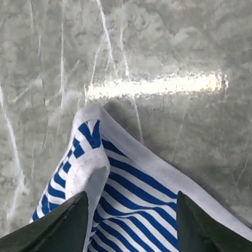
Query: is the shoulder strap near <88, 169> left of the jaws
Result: Yes.
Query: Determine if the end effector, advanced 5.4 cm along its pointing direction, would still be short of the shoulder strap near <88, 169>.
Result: No.
